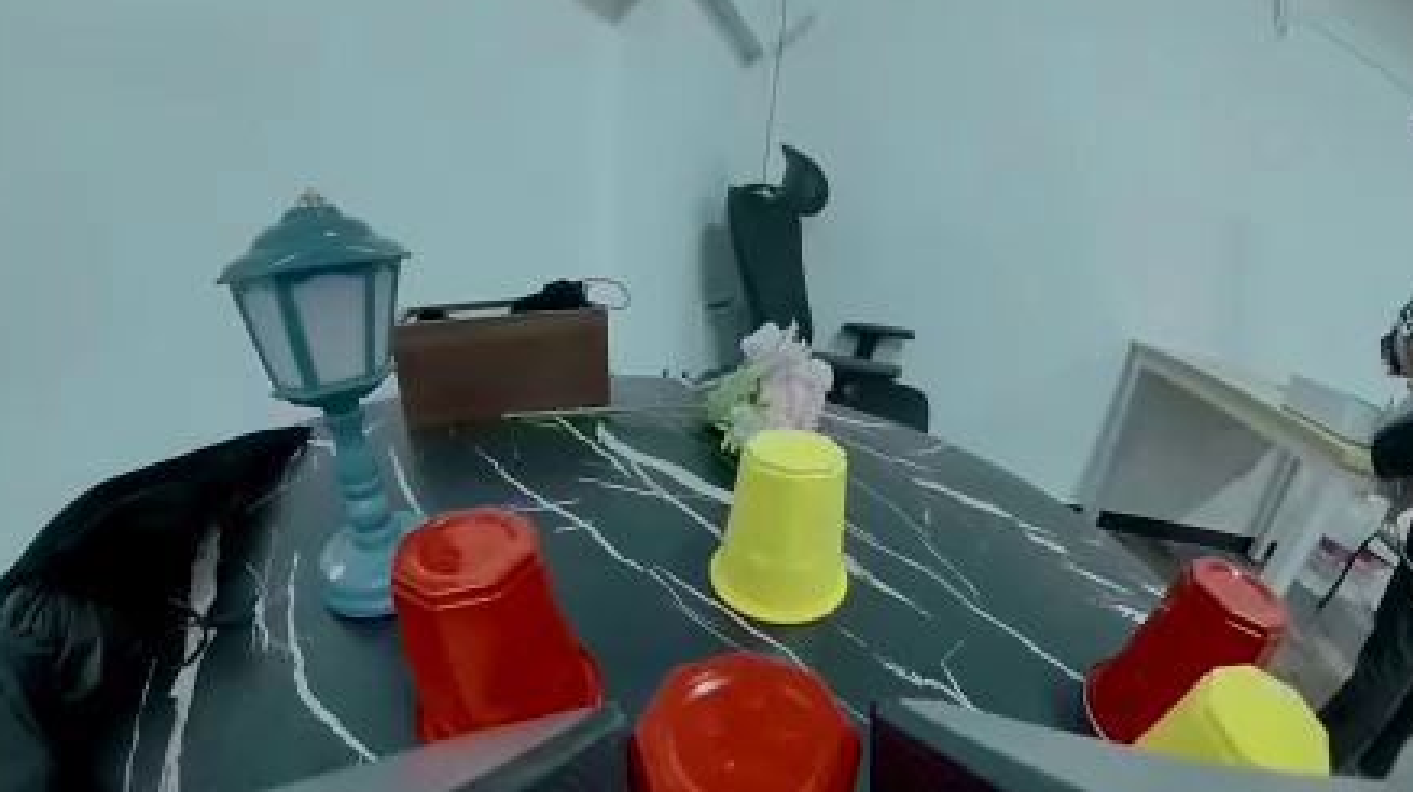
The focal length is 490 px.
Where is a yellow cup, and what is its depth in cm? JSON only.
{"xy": [780, 570], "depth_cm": 22.8}
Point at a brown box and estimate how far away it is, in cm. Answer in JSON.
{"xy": [480, 363], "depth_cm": 40.9}
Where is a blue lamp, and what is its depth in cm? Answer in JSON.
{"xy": [315, 289], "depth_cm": 14.4}
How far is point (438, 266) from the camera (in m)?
0.585
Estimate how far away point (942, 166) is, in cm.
132.9
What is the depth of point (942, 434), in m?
1.706
